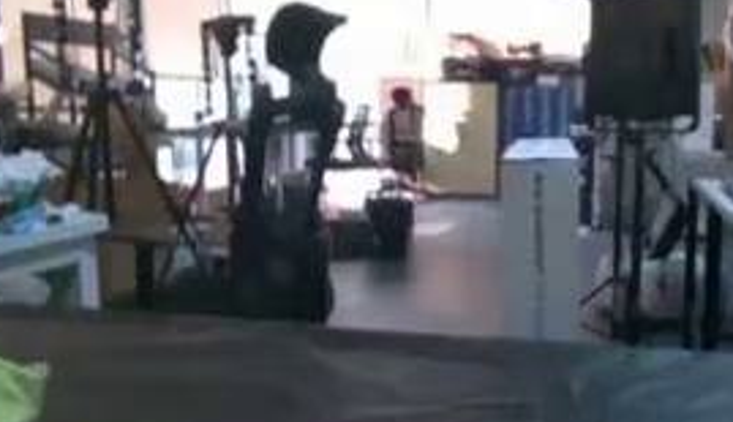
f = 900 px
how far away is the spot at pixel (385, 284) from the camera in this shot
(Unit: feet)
~14.9 feet
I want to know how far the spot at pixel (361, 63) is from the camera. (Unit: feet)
~22.7 feet
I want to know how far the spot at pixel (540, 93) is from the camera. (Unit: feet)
~22.7 feet
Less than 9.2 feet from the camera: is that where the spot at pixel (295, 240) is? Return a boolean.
True
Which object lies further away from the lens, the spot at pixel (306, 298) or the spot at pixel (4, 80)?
The spot at pixel (4, 80)
